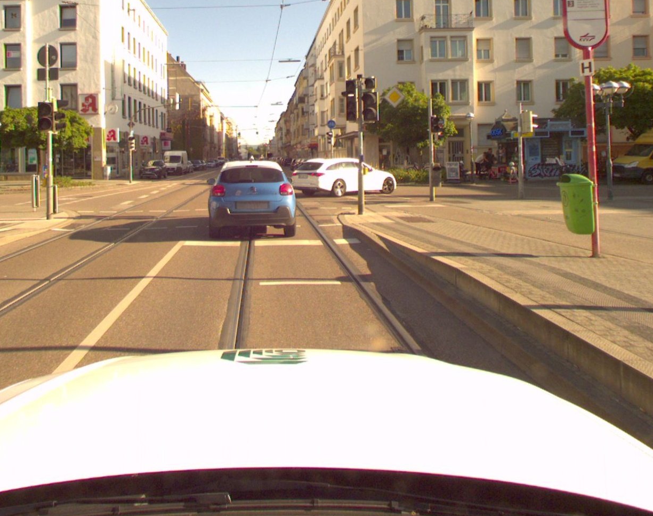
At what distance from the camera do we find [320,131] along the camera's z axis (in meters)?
61.7

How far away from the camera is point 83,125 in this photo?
29.4 m

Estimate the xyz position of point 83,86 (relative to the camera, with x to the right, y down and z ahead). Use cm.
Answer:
(-1836, -1254, 3542)

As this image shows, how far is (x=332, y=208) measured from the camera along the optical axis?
15.6 m

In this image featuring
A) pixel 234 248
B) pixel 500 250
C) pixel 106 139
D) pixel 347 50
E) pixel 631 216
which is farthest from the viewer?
pixel 347 50

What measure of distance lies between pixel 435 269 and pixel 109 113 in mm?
37921

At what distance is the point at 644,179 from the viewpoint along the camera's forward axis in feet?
93.3

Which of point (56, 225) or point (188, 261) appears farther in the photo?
point (56, 225)

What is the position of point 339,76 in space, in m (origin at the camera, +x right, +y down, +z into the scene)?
(1.17, -16.44, 46.17)

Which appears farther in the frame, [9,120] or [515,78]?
[515,78]

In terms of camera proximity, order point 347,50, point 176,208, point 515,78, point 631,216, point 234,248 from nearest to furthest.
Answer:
point 234,248, point 631,216, point 176,208, point 515,78, point 347,50

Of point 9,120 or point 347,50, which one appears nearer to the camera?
point 9,120

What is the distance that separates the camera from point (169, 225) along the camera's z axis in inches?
467

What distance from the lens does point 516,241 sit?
27.9 ft

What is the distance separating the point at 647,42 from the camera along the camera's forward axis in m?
40.5

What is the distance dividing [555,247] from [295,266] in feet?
12.1

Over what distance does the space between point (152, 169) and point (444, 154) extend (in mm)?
22954

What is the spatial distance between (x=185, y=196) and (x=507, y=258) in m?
16.3

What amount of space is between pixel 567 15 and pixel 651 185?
24317 millimetres

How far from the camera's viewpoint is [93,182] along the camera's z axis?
100ft

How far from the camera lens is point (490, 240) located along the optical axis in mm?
8560

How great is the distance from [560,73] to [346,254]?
3841 centimetres

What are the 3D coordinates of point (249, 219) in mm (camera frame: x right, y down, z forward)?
(-1429, -685, 9350)
